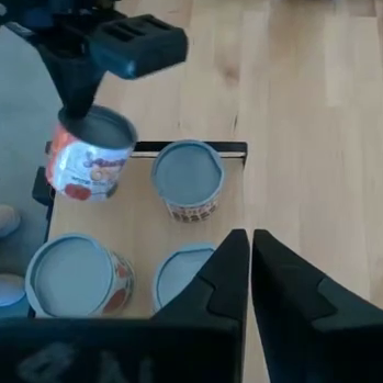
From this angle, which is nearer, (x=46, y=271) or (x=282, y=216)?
(x=46, y=271)

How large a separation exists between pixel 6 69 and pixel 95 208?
59.46 inches

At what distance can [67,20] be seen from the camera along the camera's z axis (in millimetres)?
233

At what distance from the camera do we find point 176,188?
12.51 inches

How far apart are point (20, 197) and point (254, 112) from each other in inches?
44.50

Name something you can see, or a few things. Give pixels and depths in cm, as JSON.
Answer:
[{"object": "pale-wood shelf", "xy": [140, 217], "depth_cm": 36.5}]

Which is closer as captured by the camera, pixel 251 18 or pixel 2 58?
pixel 251 18

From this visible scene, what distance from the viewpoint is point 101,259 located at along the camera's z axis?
0.28m

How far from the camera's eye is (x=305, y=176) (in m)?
0.52

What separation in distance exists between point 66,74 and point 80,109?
3.9 centimetres

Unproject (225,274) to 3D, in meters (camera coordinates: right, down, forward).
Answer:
(0.007, 0.017, 0.073)

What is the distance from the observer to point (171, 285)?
267 mm

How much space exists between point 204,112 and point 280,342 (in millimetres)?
522

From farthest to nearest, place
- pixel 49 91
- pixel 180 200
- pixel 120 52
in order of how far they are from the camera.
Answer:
pixel 49 91 → pixel 180 200 → pixel 120 52

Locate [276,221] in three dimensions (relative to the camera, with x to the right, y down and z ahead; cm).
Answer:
(12.1, 4.2, 50.4)

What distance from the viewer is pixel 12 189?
1403mm

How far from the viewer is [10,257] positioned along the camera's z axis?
1321 millimetres

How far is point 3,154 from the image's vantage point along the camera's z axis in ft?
4.76
